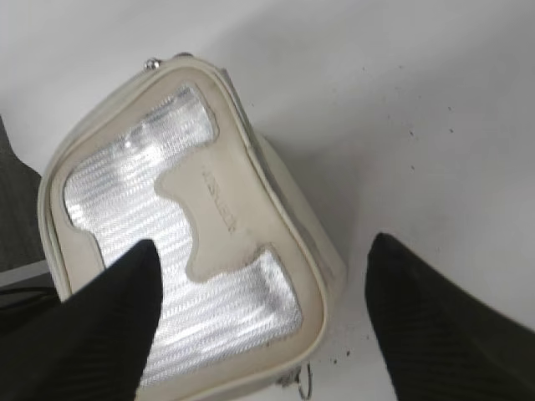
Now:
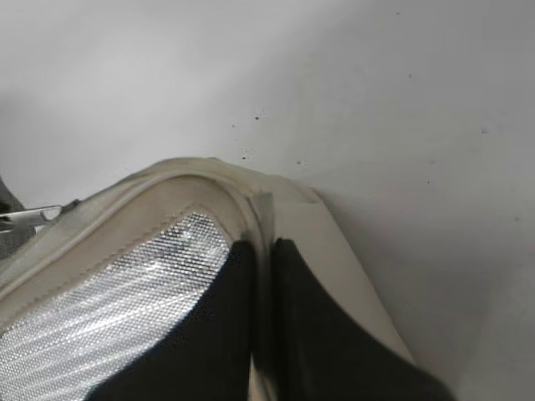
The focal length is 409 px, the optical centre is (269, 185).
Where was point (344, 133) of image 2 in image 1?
[286, 66]
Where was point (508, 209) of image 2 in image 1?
[390, 94]
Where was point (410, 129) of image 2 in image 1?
[328, 57]
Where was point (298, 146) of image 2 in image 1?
[255, 79]
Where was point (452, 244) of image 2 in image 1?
[361, 121]
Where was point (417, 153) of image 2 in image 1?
[333, 71]
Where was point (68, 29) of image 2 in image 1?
[68, 22]
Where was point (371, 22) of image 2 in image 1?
out of view
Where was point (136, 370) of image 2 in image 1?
on the gripper
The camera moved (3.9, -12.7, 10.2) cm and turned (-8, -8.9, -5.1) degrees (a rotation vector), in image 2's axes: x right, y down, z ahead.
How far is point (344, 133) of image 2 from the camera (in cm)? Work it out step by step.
In image 1: (286, 66)
Lens distortion: small
Without the rotation = (286, 66) rotated by (8, 8.9, 5.1) degrees = (367, 3)
Disparity in y = 3 - 133 = -130 px
Pixels from centre = 3 - 185 = -182 px
Depth = (focal length × move down - pixels from centre × move ahead) / disparity = (409 × (-12.7) - (-182) × 10.2) / (-130) = (-5194.3 - (-1856.4)) / (-130) = -3337.9 / (-130) = 25.7 cm
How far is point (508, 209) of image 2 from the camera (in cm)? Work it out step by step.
In image 1: (390, 94)
Lens distortion: small
Without the rotation = (390, 94) rotated by (8, 8.9, 5.1) degrees = (481, 39)
Disparity in y = 39 - 209 = -170 px
Pixels from centre = 39 - 185 = -146 px
Depth = (focal length × move down - pixels from centre × move ahead) / disparity = (409 × (-12.7) - (-146) × 10.2) / (-170) = (-5194.3 - (-1489.2)) / (-170) = -3705.1 / (-170) = 21.8 cm
